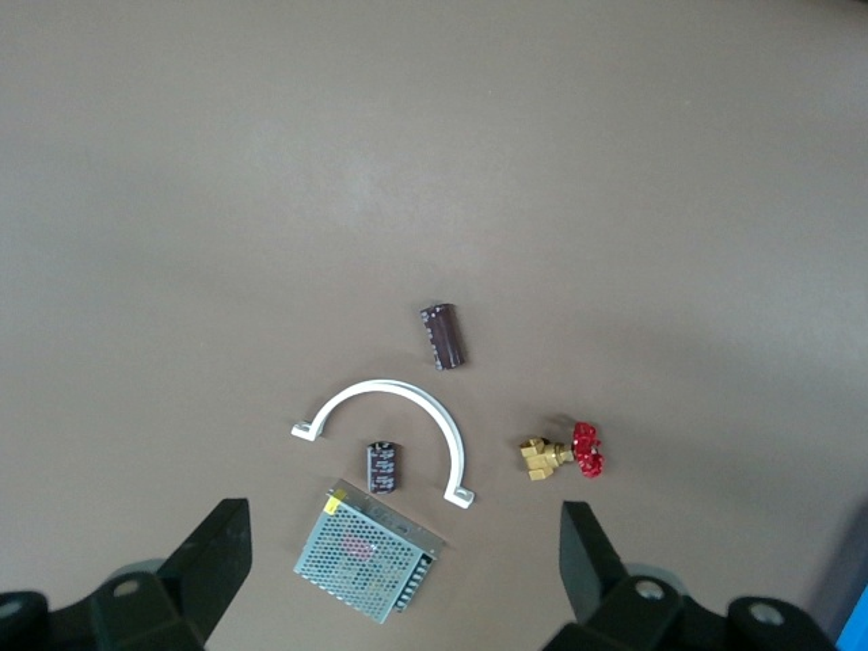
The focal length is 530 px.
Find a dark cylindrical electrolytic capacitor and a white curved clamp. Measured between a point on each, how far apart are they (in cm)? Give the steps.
Dark cylindrical electrolytic capacitor: pixel (438, 318), depth ≈ 50.5 cm
White curved clamp: pixel (305, 430), depth ≈ 54.7 cm
Gap in the image plane ≈ 18.1 cm
Depth gap = 54.7 - 50.5 = 4.2 cm
Straight-line distance = sqrt(gap in the image plane^2 + depth gap^2) = sqrt(18.1^2 + 4.2^2) = 18.6 cm
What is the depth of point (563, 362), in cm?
51.2
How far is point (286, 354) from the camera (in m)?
0.56
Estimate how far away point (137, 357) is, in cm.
59.9
